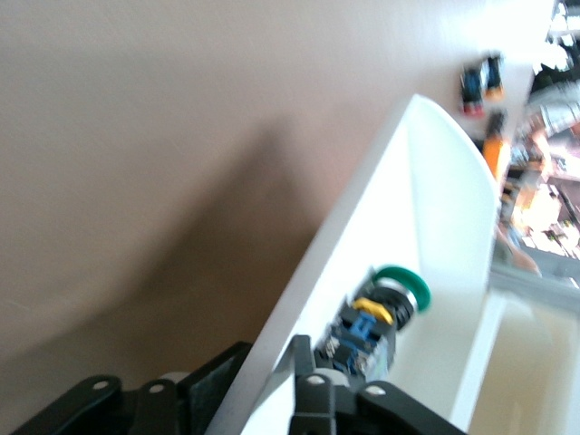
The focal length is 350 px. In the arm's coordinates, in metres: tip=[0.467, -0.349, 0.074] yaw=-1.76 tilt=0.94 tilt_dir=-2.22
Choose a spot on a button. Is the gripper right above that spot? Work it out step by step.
Button: at (386, 308)
Going straight down, the gripper lands at: (172, 289)
Error right in the image ≈ 0.096 m
Error up in the image ≈ -0.029 m
Image right, in the arm's axes = (cos(yaw), sin(yaw)) = (cos(-1.76), sin(-1.76)) = (-0.188, -0.982)
Image up, in the arm's axes = (-sin(yaw), cos(yaw)) = (0.982, -0.188)
Move = error right * image right + error up * image up = 0.096 * (-0.188, -0.982) + (-0.029) * (0.982, -0.188) = (-0.047, -0.089) m
Target = tip + move = (0.467, -0.349) + (-0.047, -0.089) = (0.420, -0.438) m
Distance to move = sqrt((-0.047)^2 + (-0.089)^2) = 0.101 m
Lined up (within 0.02 m)? 0.101 >= 0.02, so no
